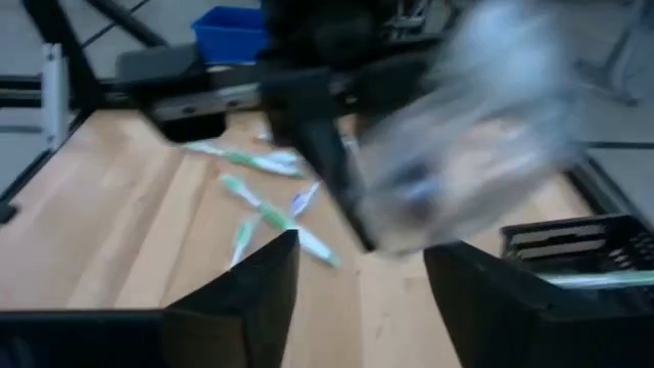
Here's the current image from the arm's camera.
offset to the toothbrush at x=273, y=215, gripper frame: left: 7.6 cm, then down: 11.2 cm, then forward: 25.5 cm
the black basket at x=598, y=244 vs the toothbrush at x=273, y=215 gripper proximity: the toothbrush
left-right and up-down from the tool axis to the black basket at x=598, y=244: right: 28.1 cm, then down: 12.9 cm
